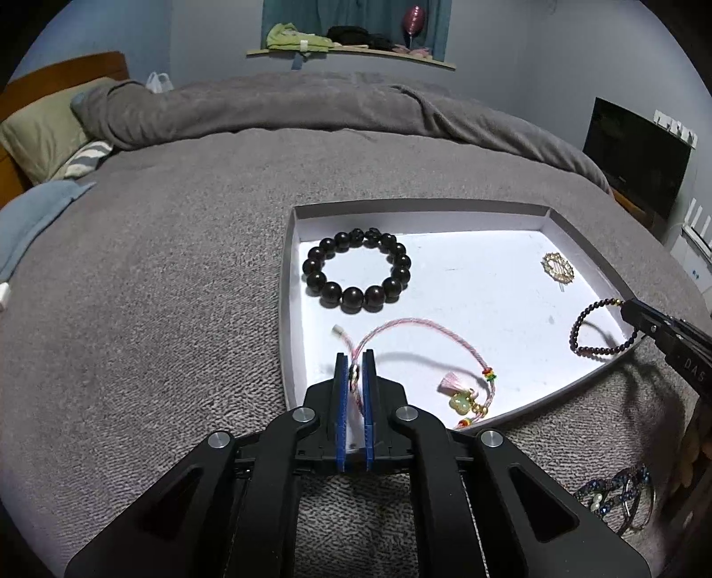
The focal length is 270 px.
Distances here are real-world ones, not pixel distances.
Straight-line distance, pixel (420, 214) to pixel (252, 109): 576 mm.
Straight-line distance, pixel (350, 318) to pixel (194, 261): 146 mm.
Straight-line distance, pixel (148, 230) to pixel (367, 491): 324 mm.
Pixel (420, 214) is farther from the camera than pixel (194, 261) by 35 mm.
